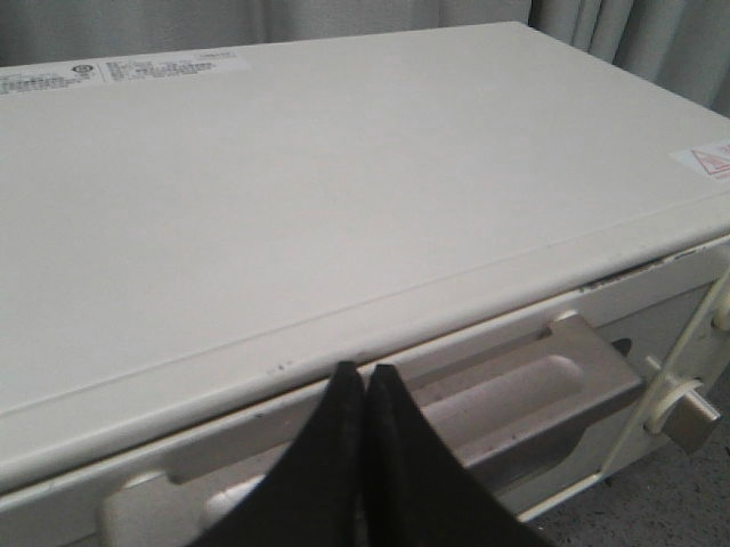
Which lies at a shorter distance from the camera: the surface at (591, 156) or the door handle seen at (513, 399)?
door handle seen at (513, 399)

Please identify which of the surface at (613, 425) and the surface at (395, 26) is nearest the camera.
surface at (613, 425)

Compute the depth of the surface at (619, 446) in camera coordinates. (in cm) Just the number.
27.5

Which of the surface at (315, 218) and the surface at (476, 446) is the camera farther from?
surface at (315, 218)

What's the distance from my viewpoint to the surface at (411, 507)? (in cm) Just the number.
6.7

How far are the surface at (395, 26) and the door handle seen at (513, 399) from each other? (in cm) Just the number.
32.3

